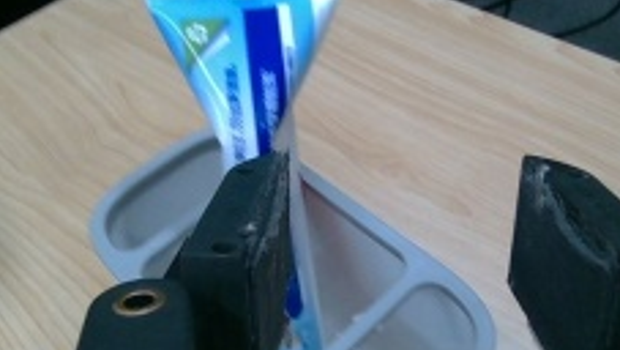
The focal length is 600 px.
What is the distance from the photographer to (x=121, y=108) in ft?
1.458

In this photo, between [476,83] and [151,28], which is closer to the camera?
[476,83]

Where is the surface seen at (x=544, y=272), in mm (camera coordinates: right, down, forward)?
(36, 15, 89)

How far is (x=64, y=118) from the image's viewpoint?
0.444 m

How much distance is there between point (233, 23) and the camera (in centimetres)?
18.0

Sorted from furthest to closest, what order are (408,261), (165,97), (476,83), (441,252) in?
1. (165,97)
2. (476,83)
3. (441,252)
4. (408,261)

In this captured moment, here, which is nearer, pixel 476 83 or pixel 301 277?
pixel 301 277

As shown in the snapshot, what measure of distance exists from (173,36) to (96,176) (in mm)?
249

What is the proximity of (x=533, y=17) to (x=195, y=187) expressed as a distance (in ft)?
4.759

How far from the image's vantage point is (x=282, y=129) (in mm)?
184

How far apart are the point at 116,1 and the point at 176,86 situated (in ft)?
0.480

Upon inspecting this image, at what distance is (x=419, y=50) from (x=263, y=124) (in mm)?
292

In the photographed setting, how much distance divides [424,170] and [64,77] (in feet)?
0.964

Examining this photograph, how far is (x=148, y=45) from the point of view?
49.1 cm

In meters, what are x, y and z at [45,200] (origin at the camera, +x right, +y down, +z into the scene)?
(-0.170, 0.017, 0.396)

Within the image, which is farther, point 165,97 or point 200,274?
point 165,97

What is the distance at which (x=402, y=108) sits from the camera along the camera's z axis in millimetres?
405

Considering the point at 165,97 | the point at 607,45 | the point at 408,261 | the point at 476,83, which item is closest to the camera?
the point at 408,261

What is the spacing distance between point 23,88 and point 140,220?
29.7 centimetres

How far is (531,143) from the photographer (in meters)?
0.369

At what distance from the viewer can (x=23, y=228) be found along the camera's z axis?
0.382 meters

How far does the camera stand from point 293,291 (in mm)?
203

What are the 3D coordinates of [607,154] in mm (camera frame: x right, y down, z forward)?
(184, -13, 354)
